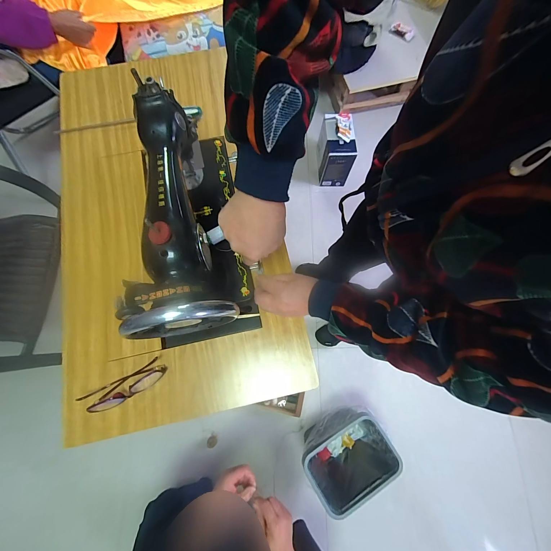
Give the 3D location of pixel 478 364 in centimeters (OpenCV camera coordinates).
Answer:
(20.6, 9.0, 26.3)

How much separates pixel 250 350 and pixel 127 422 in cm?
22.2

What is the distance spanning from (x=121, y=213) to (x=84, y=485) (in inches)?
49.04

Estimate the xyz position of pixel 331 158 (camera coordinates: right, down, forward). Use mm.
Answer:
(251, -525, 1166)

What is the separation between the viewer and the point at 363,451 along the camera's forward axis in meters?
0.926

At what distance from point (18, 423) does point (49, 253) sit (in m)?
0.833

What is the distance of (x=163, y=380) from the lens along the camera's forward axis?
1.447 feet

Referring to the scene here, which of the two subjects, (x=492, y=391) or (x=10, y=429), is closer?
(x=492, y=391)

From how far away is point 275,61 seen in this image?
8.52 inches

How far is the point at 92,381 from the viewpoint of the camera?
1.436 ft

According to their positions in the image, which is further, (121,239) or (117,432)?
(121,239)

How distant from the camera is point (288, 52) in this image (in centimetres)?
21.8

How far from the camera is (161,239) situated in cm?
30.6

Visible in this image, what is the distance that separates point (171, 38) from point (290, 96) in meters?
1.239

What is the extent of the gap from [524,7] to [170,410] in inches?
21.71

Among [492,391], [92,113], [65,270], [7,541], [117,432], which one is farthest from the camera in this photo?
[7,541]

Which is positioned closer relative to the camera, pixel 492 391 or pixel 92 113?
pixel 492 391

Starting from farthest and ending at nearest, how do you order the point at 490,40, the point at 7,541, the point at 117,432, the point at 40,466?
the point at 40,466 → the point at 7,541 → the point at 117,432 → the point at 490,40

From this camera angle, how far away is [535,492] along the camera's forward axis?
124.5 centimetres

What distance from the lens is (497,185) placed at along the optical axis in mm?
164

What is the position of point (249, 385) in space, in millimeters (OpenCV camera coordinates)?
(-44, 186, 442)

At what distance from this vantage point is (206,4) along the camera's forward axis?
109.3 centimetres

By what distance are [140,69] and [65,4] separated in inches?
32.54
